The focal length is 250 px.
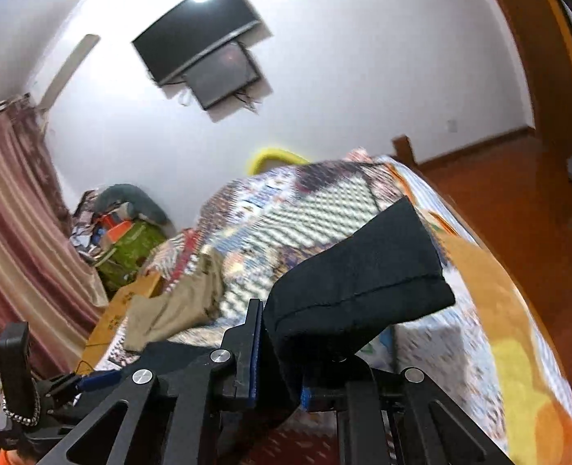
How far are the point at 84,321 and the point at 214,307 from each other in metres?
1.66

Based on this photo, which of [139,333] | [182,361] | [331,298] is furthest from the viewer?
[139,333]

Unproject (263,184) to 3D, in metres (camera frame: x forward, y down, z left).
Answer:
(0.816, -0.156, 0.074)

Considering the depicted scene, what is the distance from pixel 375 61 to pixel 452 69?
567 mm

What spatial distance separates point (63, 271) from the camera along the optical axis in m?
1.30

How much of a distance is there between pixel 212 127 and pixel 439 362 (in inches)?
63.64

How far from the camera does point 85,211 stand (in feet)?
5.14

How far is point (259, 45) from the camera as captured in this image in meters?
1.17

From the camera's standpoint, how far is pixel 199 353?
0.991 ft

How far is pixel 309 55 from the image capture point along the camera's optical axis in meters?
1.20

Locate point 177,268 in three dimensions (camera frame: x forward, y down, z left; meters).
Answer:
(0.738, 0.109, 0.340)

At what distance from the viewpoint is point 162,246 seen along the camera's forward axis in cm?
122.2

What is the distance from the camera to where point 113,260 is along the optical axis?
1.47 metres

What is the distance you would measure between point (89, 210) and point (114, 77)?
3.479 ft

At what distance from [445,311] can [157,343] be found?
0.44 meters

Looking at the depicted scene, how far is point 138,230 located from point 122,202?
0.25 m

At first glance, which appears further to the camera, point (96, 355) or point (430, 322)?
point (96, 355)

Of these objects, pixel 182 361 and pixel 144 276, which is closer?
pixel 182 361

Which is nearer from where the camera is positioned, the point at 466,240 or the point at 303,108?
the point at 466,240

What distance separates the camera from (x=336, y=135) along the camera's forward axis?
1466mm

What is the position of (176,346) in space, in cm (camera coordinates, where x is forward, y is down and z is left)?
(33.6, 17.6, 16.9)

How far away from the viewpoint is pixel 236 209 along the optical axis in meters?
0.76

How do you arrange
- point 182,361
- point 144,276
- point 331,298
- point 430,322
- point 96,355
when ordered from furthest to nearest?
point 144,276, point 96,355, point 182,361, point 430,322, point 331,298
